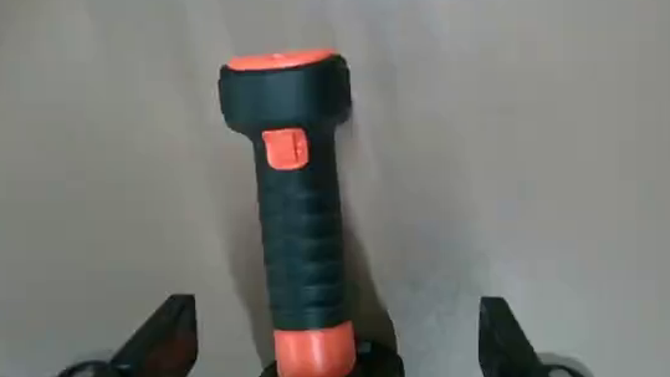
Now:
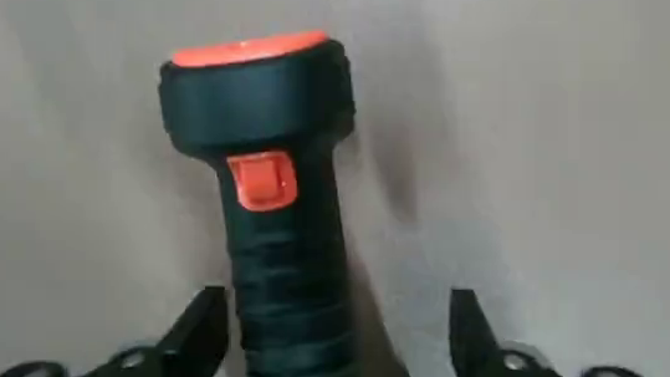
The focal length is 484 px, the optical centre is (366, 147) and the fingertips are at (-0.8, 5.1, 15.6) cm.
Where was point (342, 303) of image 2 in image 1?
[337, 242]
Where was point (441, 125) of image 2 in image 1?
[424, 117]
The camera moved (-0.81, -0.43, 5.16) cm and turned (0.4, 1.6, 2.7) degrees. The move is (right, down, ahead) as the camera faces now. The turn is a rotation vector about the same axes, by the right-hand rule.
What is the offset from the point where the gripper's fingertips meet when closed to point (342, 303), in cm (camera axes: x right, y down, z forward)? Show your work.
Match in image 1: (337, 242)
Lens distortion: small
Without the rotation = (337, 242) rotated by (-0.4, -1.6, -2.7) degrees = (328, 247)
Parallax in y = 247 - 303 = -56 px
Pixels from centre = 247 - 147 = 100 px
Depth = (focal length * move down - pixels from centre * move ahead) / parallax = (484 * (-0.43) - 100 * 5.16) / (-56) = (-208.12 - 516) / (-56) = -724.12 / (-56) = 12.9 cm
Right of the camera = (x - centre x) * depth / focal length = (342 - 366) * 12.9 / 484 = -0.6 cm
Down from the camera = (y - centre y) * depth / focal length = (303 - 147) * 12.9 / 484 = 4.2 cm
Offset = (right, down, depth) - fingertips = (-0.6, 4.2, 12.9) - (-0.8, 5.1, 15.6) = (0.2, -0.9, -2.7) cm
Between the fingers? maybe
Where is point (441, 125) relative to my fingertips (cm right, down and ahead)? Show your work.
Match in image 1: (424, 117)
Lens distortion: small
Without the rotation = (424, 117) rotated by (-0.4, -1.6, -2.7) degrees = (409, 118)
Parallax in x = 409 - 441 = -32 px
Pixels from centre = 409 - 366 = 43 px
Depth = (focal length * move right - pixels from centre * move ahead) / parallax = (484 * (-0.81) - 43 * 5.16) / (-32) = (-392.04 - 221.88) / (-32) = -613.92 / (-32) = 19.2 cm
Right of the camera = (x - centre x) * depth / focal length = (441 - 366) * 19.2 / 484 = 3.0 cm
Down from the camera = (y - centre y) * depth / focal length = (125 - 147) * 19.2 / 484 = -0.9 cm
Offset = (right, down, depth) - fingertips = (3.0, -0.9, 19.2) - (-0.8, 5.1, 15.6) = (3.8, -6.0, 3.6) cm
Between the fingers? no
